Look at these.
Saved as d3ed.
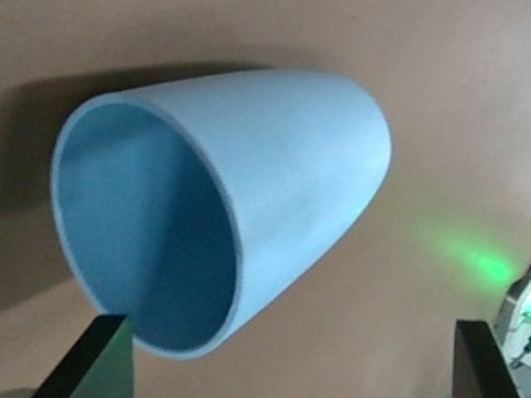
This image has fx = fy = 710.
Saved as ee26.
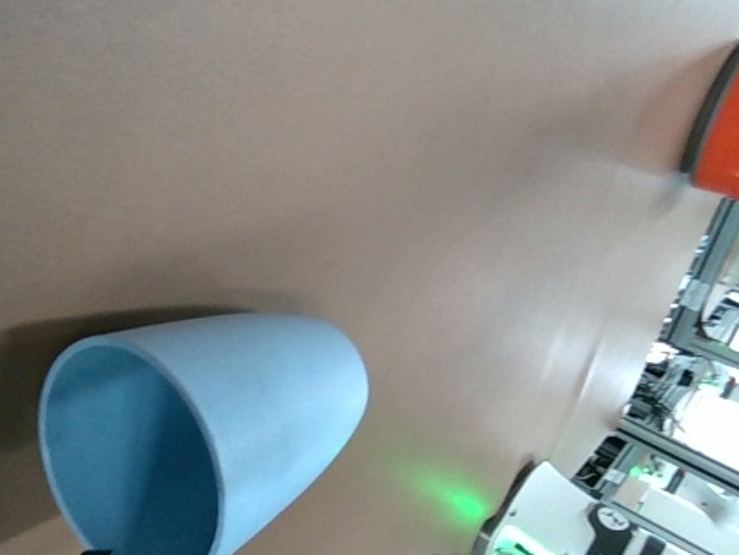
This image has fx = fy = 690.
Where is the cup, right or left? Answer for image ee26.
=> left
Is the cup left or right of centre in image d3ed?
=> left
